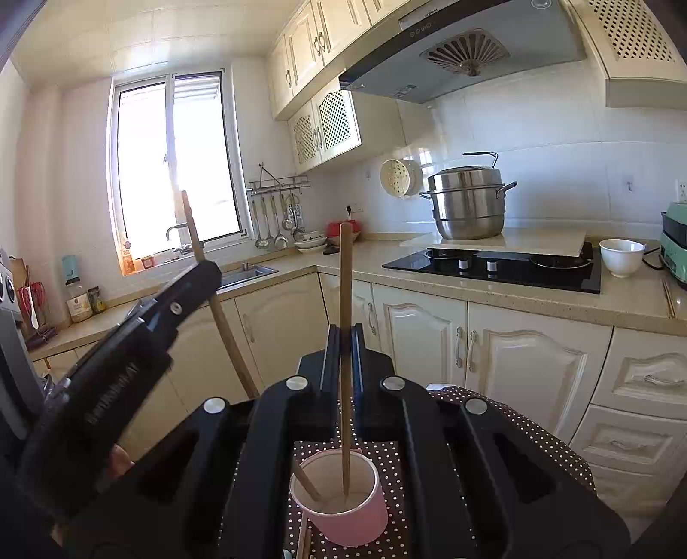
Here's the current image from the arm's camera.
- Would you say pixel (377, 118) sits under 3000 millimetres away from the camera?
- yes
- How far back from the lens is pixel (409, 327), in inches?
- Its depth is about 34.9 inches.
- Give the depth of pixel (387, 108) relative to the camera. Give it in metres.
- It's about 1.285 metres away.
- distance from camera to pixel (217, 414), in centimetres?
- About 6.5 centimetres.
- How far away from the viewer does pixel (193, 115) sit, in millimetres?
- About 1470 millimetres from the camera.
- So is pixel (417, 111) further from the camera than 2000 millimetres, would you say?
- no
